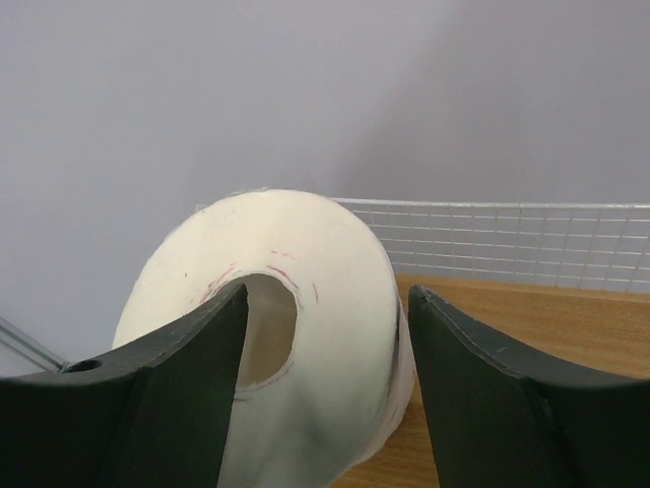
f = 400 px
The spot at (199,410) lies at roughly 10cm from the camera.
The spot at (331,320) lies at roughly 14cm from the camera.
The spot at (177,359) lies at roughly 8cm from the camera.
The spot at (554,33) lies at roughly 31cm from the camera.
